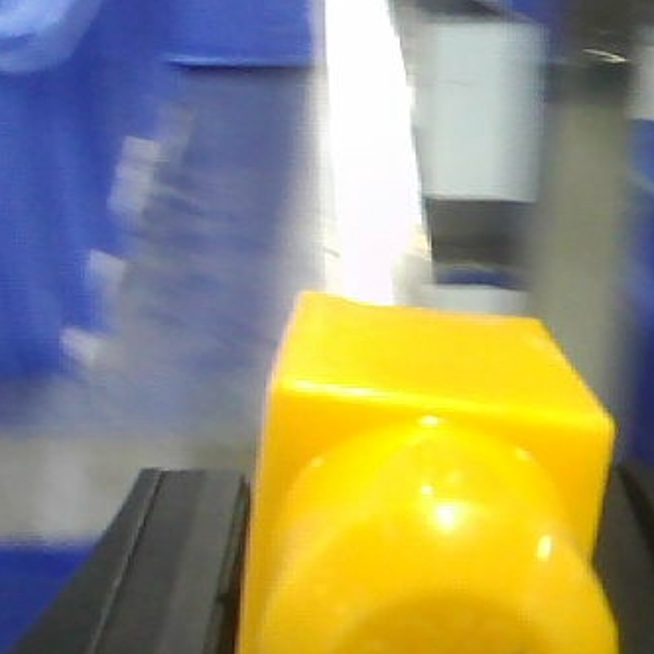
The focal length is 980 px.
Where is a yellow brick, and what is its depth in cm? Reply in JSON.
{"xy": [430, 526], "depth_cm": 7.9}
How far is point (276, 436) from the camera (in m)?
0.092
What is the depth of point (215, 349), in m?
0.449
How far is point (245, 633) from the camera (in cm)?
9.3
